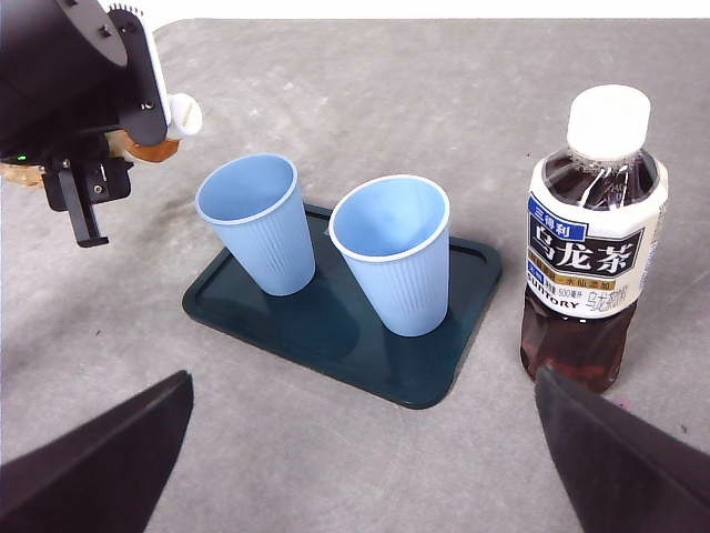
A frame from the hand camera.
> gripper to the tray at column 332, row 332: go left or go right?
Pretty sure it's left.
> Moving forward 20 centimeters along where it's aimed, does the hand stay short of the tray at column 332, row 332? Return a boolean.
true
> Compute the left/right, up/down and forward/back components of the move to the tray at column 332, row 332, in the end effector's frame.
Move the gripper 2.7 centimeters to the left, 13.1 centimeters down and 26.3 centimeters forward.
